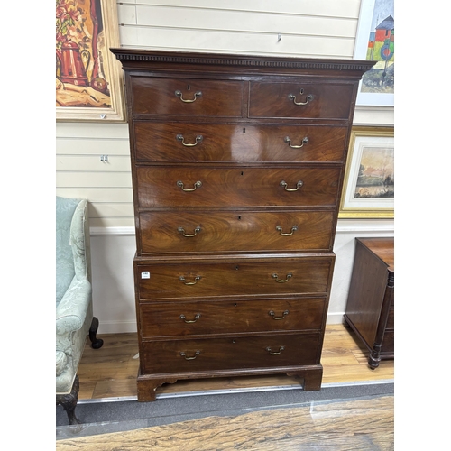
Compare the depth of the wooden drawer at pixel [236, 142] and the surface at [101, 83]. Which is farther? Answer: surface at [101, 83]
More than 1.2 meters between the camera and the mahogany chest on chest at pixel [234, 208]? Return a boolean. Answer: True
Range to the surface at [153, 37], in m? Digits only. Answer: 2.297
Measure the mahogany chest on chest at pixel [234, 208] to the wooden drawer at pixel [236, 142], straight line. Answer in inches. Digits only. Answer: 13.3
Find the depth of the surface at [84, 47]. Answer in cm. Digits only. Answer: 228.6
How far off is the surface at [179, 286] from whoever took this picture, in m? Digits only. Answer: 2.222
